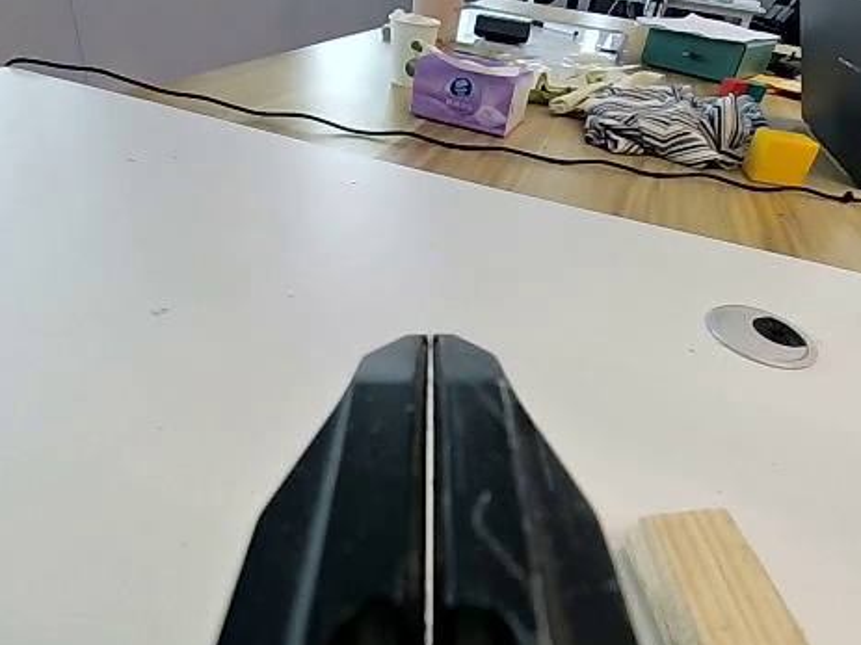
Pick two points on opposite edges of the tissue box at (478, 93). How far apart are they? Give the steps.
Real span ≈ 13.1 cm
Opposite edges: (414, 78), (525, 105)
Span in pixels = sqrt((525 - 414)^2 + (105 - 78)^2) = 114 px
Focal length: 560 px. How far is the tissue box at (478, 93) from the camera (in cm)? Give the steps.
Depth = focal length * real span / span in pixels = 560 * 13.1 / 114 = 64.4 cm
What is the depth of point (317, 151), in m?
0.482
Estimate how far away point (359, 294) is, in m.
0.317
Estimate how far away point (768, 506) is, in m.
0.227
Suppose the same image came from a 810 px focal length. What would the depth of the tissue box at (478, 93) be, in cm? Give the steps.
Depth = focal length * real span / span in pixels = 810 * 13.1 / 114 = 93.1 cm
